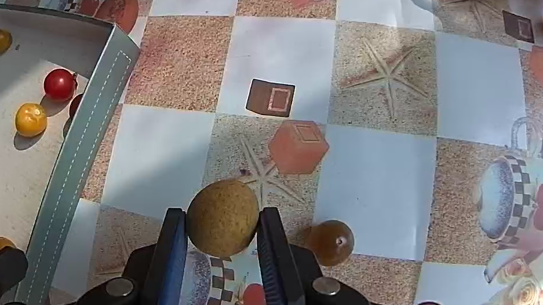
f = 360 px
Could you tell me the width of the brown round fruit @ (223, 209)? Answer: Around 2.3cm
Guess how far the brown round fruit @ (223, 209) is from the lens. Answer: Around 10.7cm
